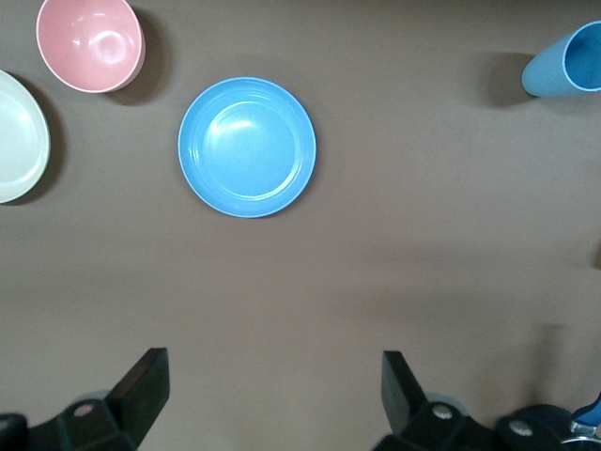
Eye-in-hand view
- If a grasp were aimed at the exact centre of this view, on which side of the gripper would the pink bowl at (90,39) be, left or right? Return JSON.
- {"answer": "left"}
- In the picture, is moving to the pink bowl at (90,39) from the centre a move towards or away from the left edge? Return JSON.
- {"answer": "towards"}
